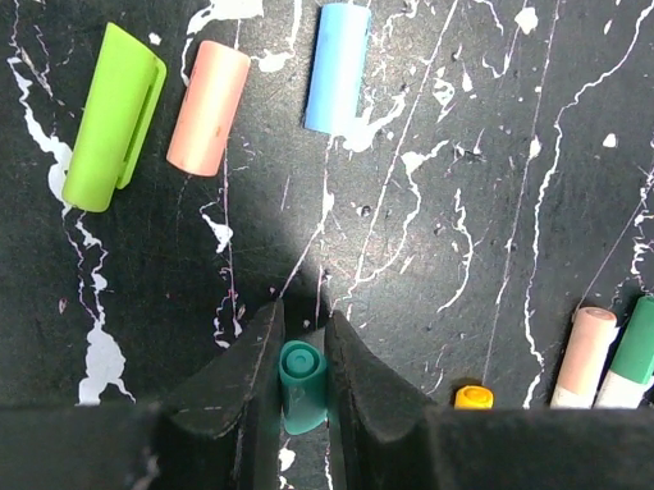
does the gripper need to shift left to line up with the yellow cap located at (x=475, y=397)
No.
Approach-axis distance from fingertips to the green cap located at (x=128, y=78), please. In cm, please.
In the pointing direction, the distance still to close between the jaws and the green cap located at (x=128, y=78) is 1.9cm.
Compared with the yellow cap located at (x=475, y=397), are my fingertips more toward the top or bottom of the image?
The fingertips are nearer the top of the image than the yellow cap located at (x=475, y=397).
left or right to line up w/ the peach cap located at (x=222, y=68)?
The peach cap located at (x=222, y=68) lies to the gripper's left.
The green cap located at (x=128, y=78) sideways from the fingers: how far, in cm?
The left/right gap between the gripper fingers and the green cap located at (x=128, y=78) measures 3.9cm left.
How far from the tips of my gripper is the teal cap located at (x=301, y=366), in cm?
The teal cap located at (x=301, y=366) is located 2.4cm from the end effector's fingertips.
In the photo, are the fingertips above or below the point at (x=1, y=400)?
The fingertips appear above the point at (x=1, y=400) in the photo.
